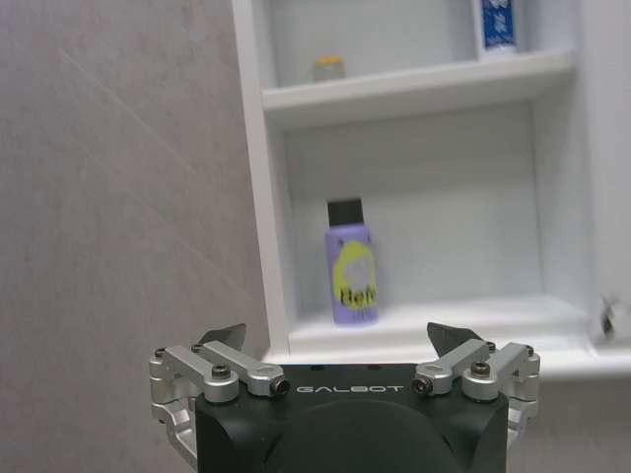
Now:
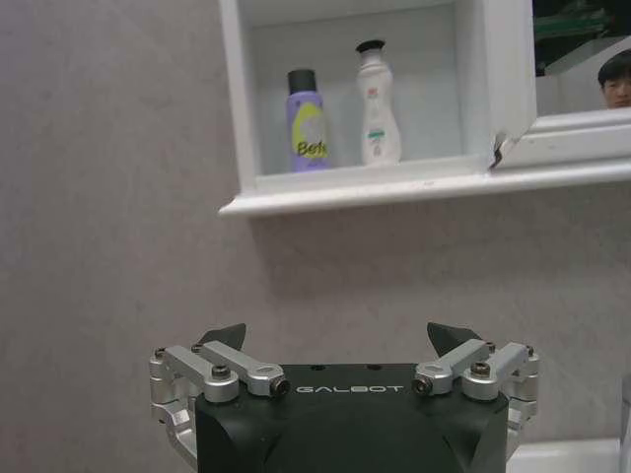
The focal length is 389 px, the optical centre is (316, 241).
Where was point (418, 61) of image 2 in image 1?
[485, 171]
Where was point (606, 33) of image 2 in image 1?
out of view
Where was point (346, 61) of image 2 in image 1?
[396, 171]
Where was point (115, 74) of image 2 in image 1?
[131, 186]
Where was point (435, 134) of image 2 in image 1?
[506, 258]
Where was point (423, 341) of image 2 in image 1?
out of view
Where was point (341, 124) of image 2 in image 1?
[391, 246]
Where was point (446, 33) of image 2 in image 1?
[520, 138]
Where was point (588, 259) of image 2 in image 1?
out of view
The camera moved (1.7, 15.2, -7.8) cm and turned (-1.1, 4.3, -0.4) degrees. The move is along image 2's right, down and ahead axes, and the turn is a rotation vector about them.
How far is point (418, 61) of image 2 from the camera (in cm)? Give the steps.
Same point in image 1: (485, 171)
Lens distortion: small
Corrected for the turn = (485, 171) rotated by (1.1, -4.3, 0.4) degrees = (452, 166)
Parallax in y = 166 - 61 = 105 px
Pixels from centre = 166 - 241 = -75 px
Depth = (focal length * move down - pixels from centre * move ahead) / parallax = (389 * 15.2 - (-75) * (-7.8)) / 105 = (5912.8 - 585) / 105 = 5327.8 / 105 = 50.7 cm
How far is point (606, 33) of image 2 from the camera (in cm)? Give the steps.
Same point in image 1: out of view, so can't triangulate
Estimated depth ≈ 43.2 cm
